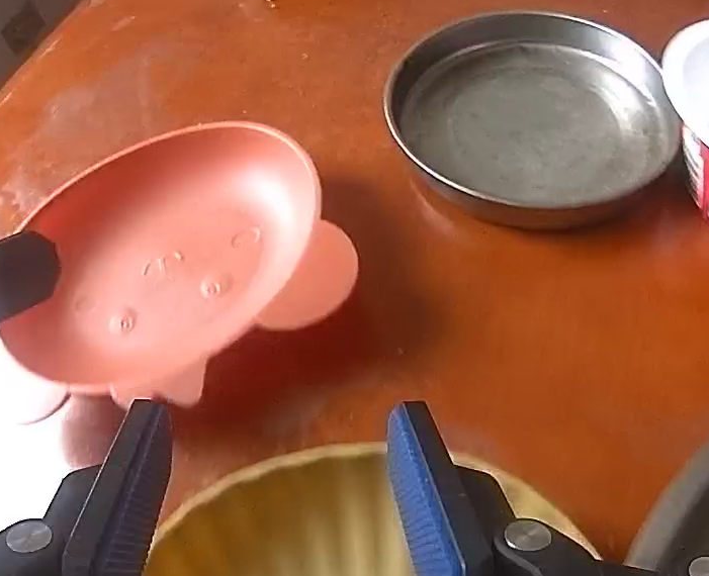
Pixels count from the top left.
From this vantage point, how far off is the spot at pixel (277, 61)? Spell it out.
Fourteen inches.
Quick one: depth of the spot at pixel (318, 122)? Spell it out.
Twelve inches.
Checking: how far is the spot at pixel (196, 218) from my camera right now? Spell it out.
Eleven inches.
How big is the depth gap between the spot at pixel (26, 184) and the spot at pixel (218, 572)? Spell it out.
Six inches.
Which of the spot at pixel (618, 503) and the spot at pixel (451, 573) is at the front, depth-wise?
The spot at pixel (451, 573).
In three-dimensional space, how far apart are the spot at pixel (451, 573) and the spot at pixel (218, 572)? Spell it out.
Five inches.
